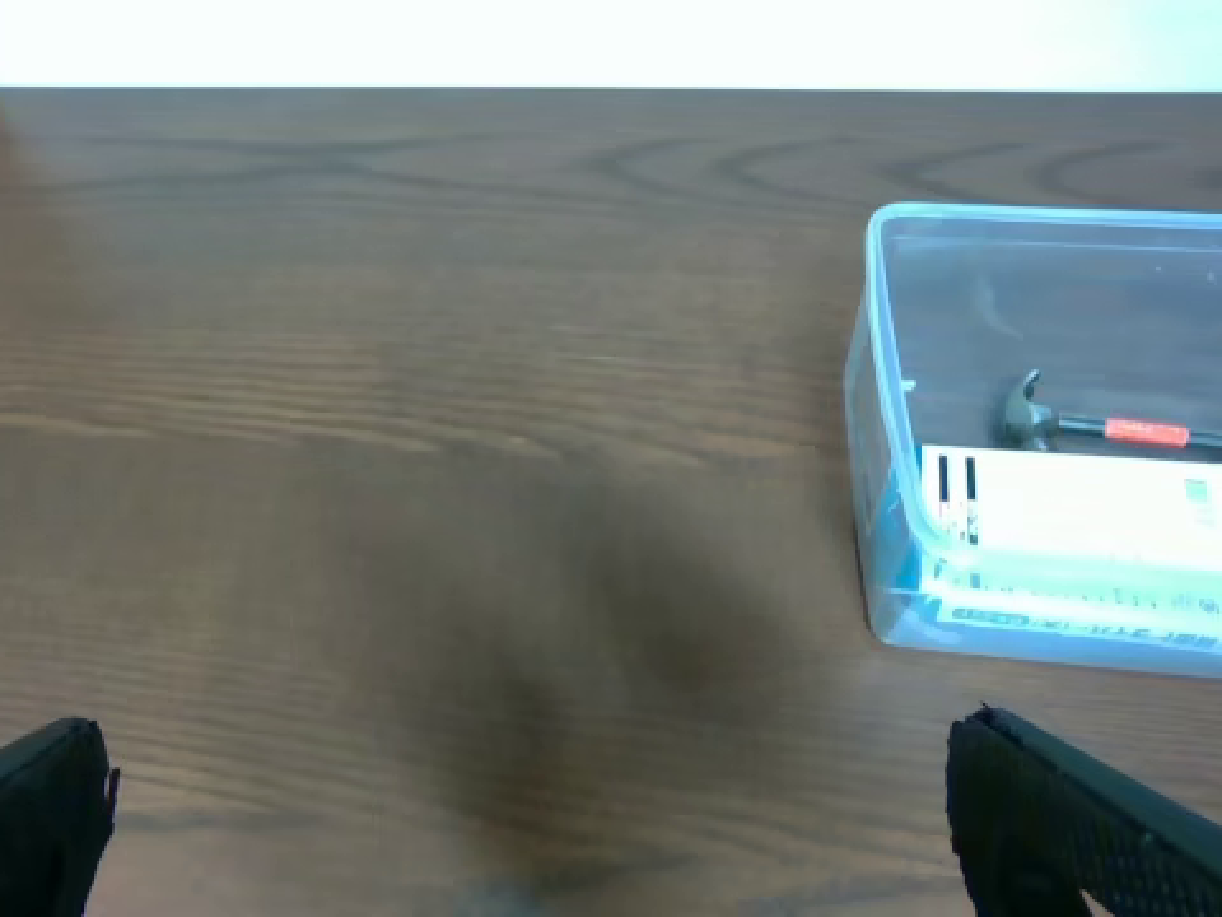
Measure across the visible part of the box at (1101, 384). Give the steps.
Real size ≈ 19.2 cm
Opposite edges: (1092, 662), (1108, 212)
Apparent size = √((1108 − 1092)² + (662 − 212)²) = 450 px
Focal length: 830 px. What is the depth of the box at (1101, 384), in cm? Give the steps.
Depth = focal length × real size / apparent size = 830 × 19.2 / 450 = 35.4 cm
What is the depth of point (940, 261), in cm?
38.2
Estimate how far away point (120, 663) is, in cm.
35.9
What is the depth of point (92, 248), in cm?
53.4
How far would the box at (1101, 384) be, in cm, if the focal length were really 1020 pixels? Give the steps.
Depth = focal length × real size / apparent size = 1020 × 19.2 / 450 = 43.5 cm
